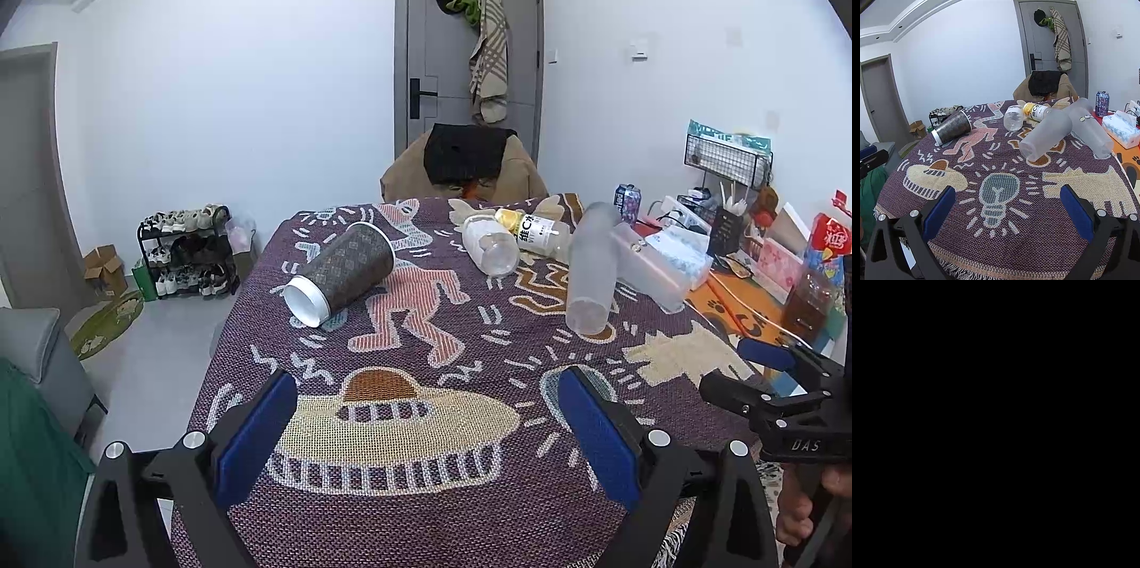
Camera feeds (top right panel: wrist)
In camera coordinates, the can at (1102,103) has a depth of 41.9 centimeters.
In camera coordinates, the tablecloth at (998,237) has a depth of 16.1 centimeters.
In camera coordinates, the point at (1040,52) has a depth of 140.7 centimeters.
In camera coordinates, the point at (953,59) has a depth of 167.6 centimeters.
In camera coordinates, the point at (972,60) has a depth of 164.8 centimeters.
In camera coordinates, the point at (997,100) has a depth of 190.8 centimeters.
